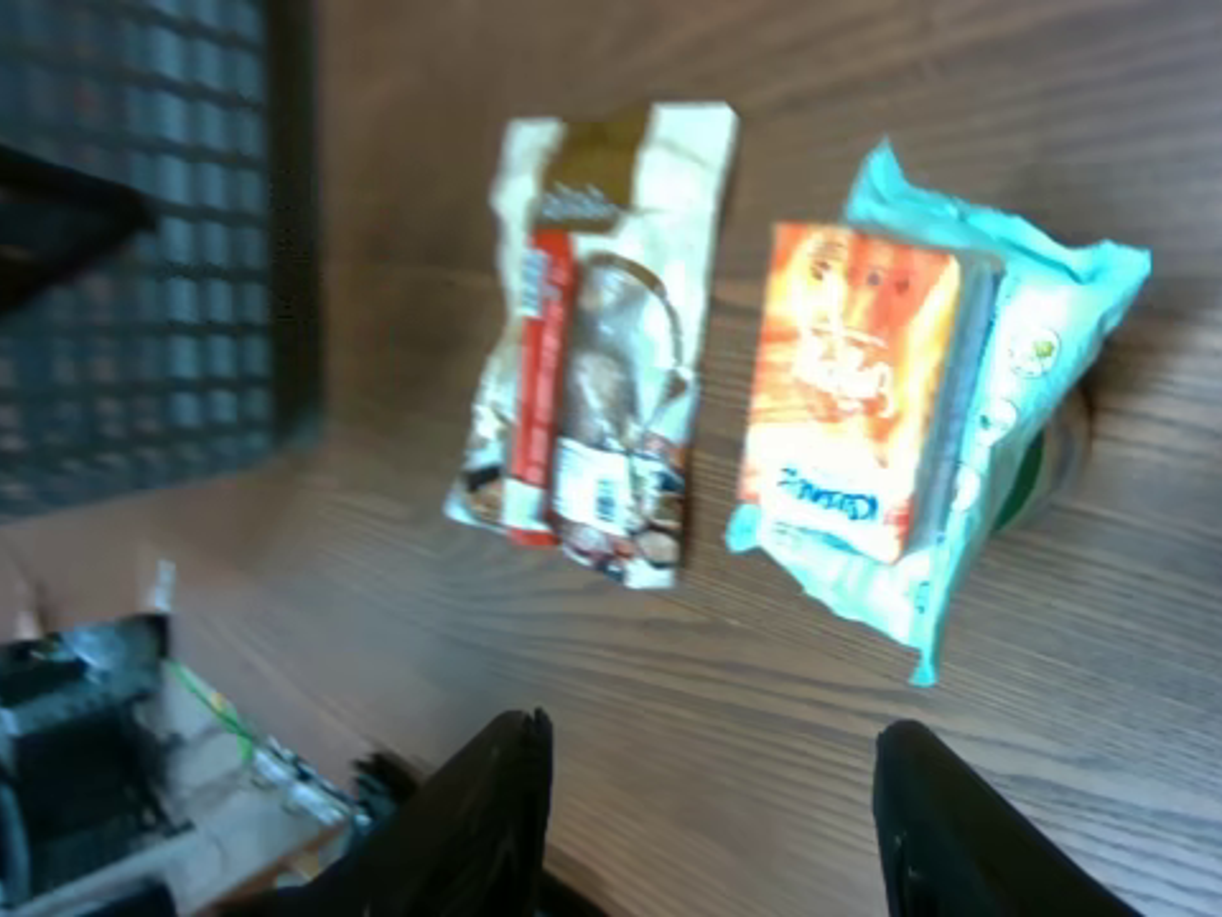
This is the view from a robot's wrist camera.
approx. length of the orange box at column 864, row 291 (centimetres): 7.2
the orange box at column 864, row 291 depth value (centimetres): 19.2
